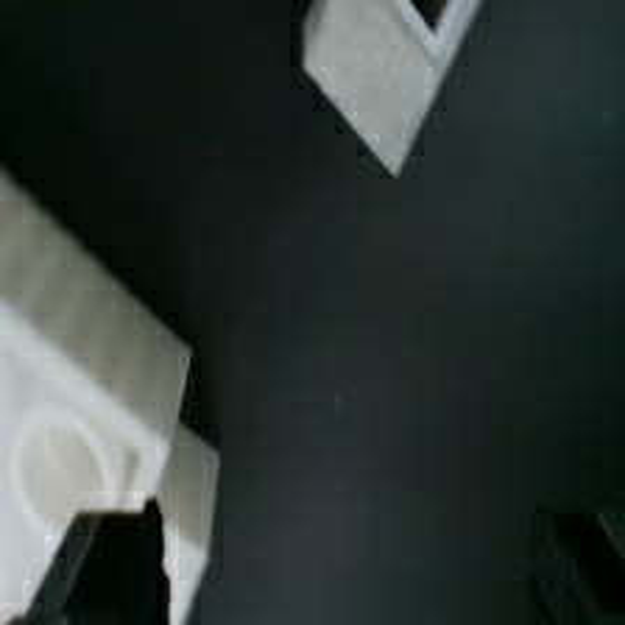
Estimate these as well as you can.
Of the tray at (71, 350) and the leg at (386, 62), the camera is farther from the tray.
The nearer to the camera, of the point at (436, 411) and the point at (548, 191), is the point at (548, 191).
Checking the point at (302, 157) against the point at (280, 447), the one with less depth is the point at (302, 157).
